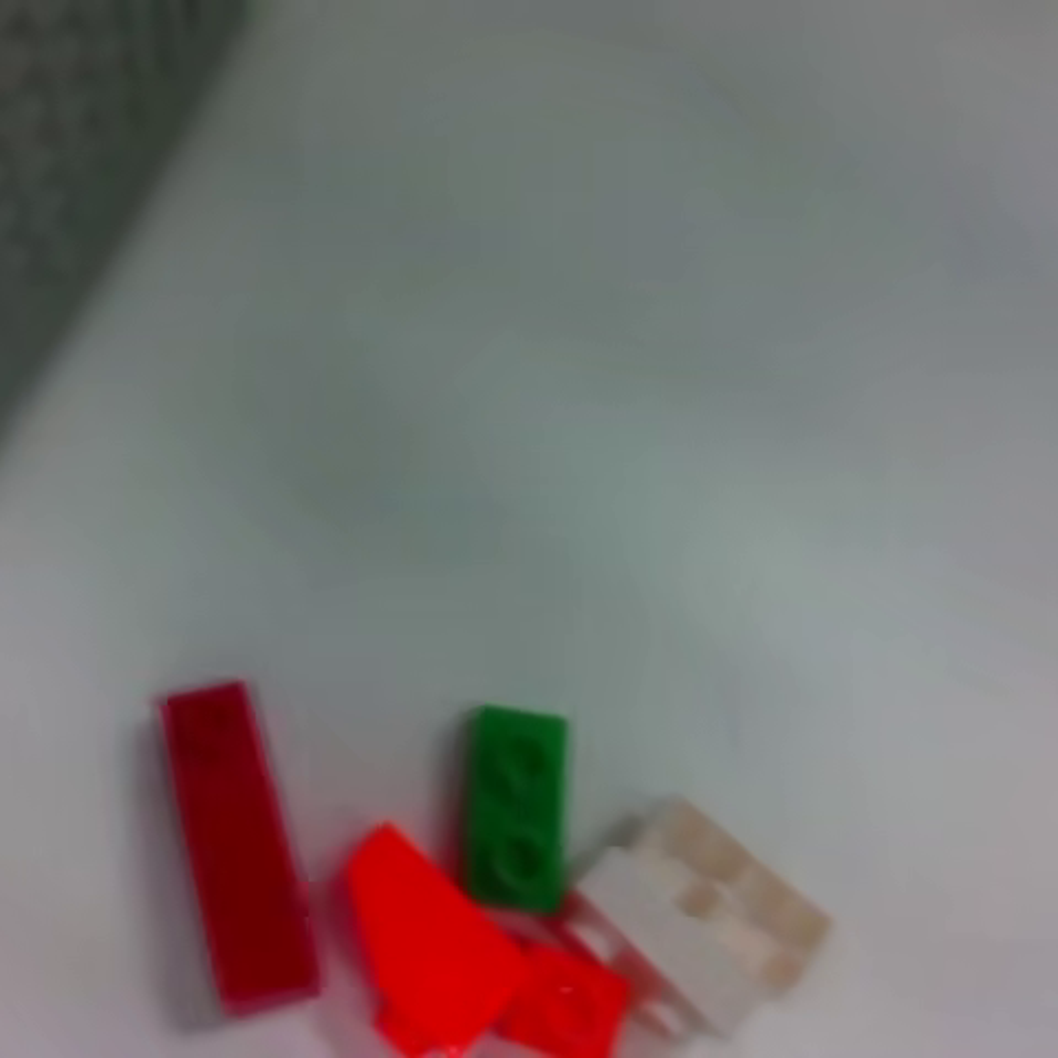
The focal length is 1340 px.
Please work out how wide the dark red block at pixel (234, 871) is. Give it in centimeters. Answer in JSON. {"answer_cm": 1.5}
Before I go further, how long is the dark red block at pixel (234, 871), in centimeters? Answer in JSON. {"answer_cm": 4.9}
